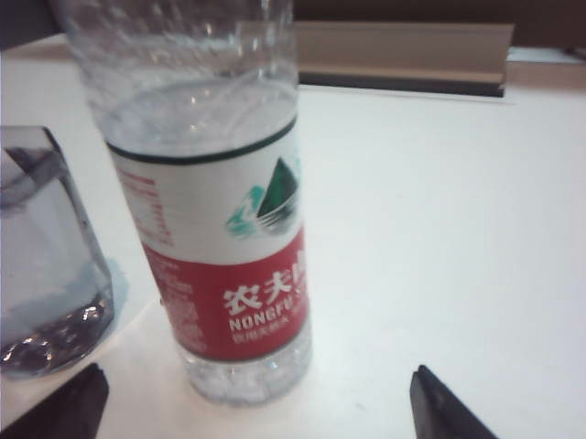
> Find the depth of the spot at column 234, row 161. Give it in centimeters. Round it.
Approximately 11 centimeters.
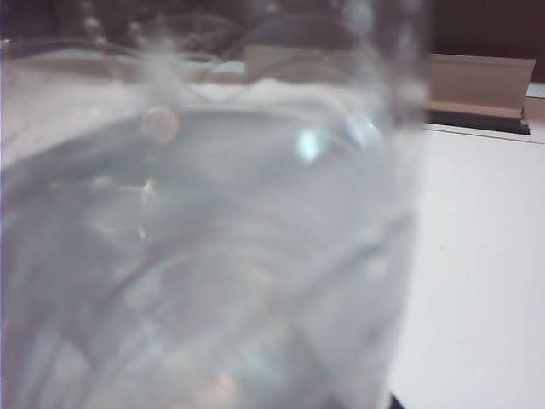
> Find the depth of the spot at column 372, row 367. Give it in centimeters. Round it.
Approximately 18 centimeters.
